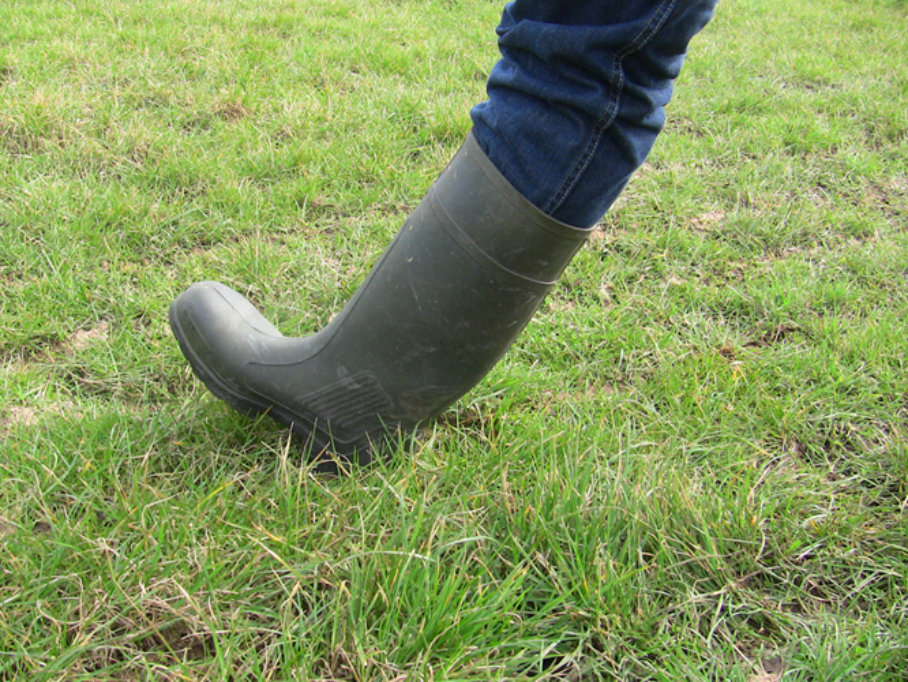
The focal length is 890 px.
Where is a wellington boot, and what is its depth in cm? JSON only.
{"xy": [391, 318], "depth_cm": 88.9}
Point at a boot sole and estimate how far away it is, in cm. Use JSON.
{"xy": [269, 408], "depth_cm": 99.7}
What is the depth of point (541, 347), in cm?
120.3
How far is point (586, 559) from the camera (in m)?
0.85
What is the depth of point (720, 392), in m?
1.13
